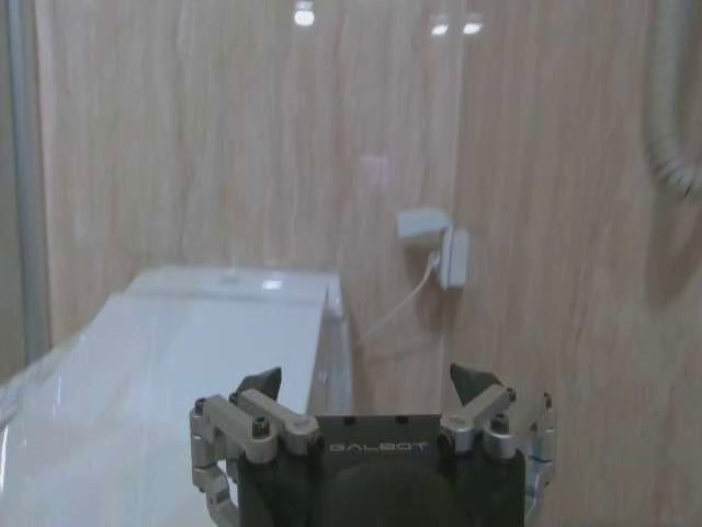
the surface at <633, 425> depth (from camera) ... 30.5 cm.
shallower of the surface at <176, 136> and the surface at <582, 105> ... The surface at <582, 105>.
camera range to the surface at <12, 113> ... 83.6 cm.
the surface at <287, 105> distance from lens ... 86.2 cm.
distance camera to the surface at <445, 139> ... 85.2 cm.
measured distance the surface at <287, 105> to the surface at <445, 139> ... 38.8 cm.
